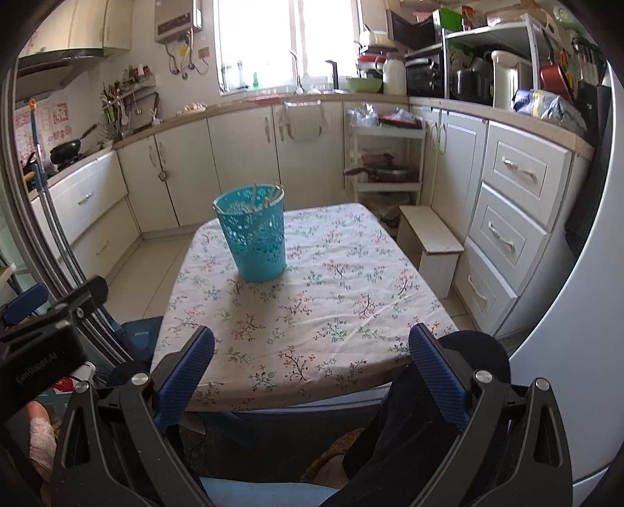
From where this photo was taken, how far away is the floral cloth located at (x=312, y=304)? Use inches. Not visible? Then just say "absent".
16.3 inches

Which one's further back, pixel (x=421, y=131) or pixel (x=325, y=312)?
pixel (x=421, y=131)

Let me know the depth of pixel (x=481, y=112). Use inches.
20.7 inches

